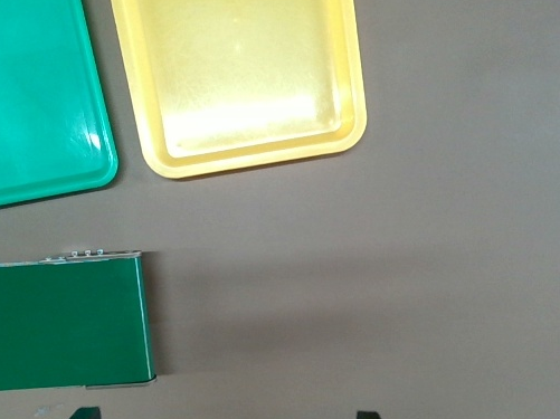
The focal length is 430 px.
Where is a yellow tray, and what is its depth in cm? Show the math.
Location: (244, 81)
Endpoints: (130, 88), (358, 59)
Size in pixels = sqrt((358 - 130)^2 + (88 - 59)^2) = 230 px
Real size ≈ 26.1 cm
Depth = focal length * real size / size in pixels = 430 * 26.1 / 230 = 48.8 cm
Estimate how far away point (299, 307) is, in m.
0.562
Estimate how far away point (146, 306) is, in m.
0.562
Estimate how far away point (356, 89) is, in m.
0.492
